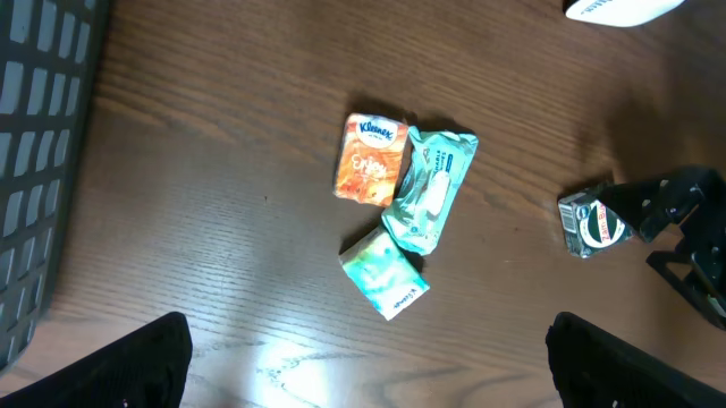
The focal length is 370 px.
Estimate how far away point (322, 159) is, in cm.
33.7
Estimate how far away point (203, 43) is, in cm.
30.1
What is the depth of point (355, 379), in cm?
38.3
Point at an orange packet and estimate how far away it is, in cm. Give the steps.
Location: (377, 135)
Opposite edges: (361, 202), (378, 117)
Size in pixels = sqrt((378 - 361)^2 + (202 - 117)^2) = 87 px
Real size: about 7.4 cm
Depth = focal length * real size / size in pixels = 370 * 7.4 / 87 = 31.5 cm
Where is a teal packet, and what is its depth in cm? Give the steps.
Location: (414, 215)
Opposite edges: (407, 249), (445, 131)
Size in pixels = sqrt((445 - 407)^2 + (249 - 131)^2) = 124 px
Real size: about 11.1 cm
Depth = focal length * real size / size in pixels = 370 * 11.1 / 124 = 33.1 cm
